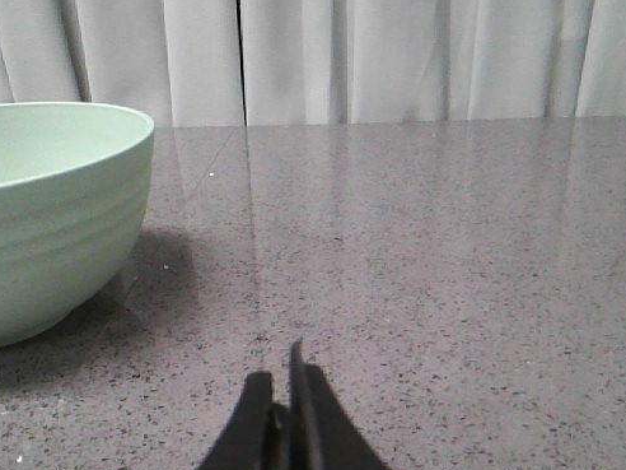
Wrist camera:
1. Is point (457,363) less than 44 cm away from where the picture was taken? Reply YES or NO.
YES.
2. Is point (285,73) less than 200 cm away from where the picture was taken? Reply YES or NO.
YES.
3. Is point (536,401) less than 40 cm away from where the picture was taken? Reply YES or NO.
YES.
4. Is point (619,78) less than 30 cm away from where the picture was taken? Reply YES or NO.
NO.
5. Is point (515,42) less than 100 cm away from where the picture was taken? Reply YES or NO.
YES.
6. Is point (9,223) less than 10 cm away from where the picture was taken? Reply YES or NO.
NO.
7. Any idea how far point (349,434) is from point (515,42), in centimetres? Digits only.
70.0
